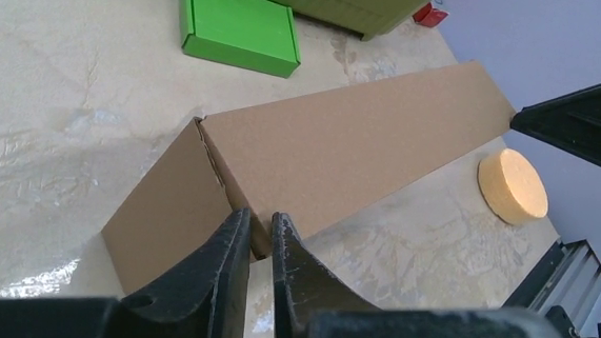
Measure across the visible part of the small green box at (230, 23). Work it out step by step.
Physical size ≈ 13.1 cm
Opposite edges: (180, 12), (295, 39)
Apparent size = sqrt((295 - 180)^2 + (39 - 12)^2) = 118 px
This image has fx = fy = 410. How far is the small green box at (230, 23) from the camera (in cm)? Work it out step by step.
Depth = focal length * physical size / apparent size = 410 * 13.1 / 118 = 45.5 cm
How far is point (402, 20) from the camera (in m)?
0.541
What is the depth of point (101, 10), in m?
0.373
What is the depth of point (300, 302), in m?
0.072
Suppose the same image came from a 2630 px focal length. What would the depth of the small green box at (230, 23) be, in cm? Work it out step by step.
Depth = focal length * physical size / apparent size = 2630 * 13.1 / 118 = 292.0 cm
